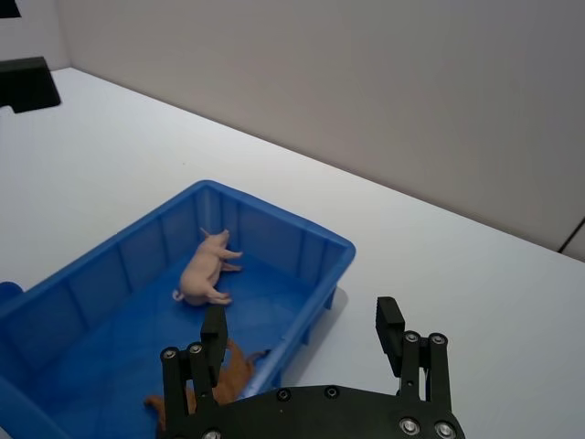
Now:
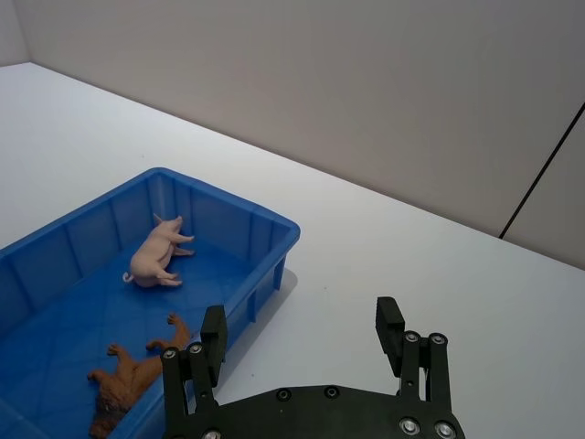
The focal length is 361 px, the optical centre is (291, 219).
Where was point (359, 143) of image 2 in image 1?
[409, 150]
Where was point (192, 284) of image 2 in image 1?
[241, 303]
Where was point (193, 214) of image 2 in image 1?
[240, 228]
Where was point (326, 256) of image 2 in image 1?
[377, 272]
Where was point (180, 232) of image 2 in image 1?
[227, 247]
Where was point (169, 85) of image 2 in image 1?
[210, 91]
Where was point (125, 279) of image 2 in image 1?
[175, 297]
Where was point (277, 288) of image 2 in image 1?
[328, 308]
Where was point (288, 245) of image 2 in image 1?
[345, 266]
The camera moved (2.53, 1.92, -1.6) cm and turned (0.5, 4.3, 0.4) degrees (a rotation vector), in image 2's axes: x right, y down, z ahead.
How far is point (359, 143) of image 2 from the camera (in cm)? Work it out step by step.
Same point in image 1: (409, 150)
Lens distortion: small
Without the rotation = (409, 150) rotated by (-0.5, -4.3, -0.4) degrees = (379, 154)
Disparity in x = 379 - 359 = 20 px
Pixels from centre = 379 - 291 = 88 px
Depth = (focal length * move right - pixels from centre * move ahead) / disparity = (361 * 2.53 - 88 * (-1.6)) / 20 = (913.33 - (-140.8)) / 20 = 1054.13 / 20 = 52.7 cm
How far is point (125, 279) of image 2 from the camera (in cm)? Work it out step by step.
Same point in image 1: (175, 297)
Lens distortion: small
Without the rotation = (175, 297) rotated by (-0.5, -4.3, -0.4) degrees = (145, 303)
Disparity in y = 303 - 279 = 24 px
Pixels from centre = 303 - 219 = 84 px
Depth = (focal length * move down - pixels from centre * move ahead) / disparity = (361 * 1.92 - 84 * (-1.6)) / 24 = (693.12 - (-134.4)) / 24 = 827.52 / 24 = 34.5 cm
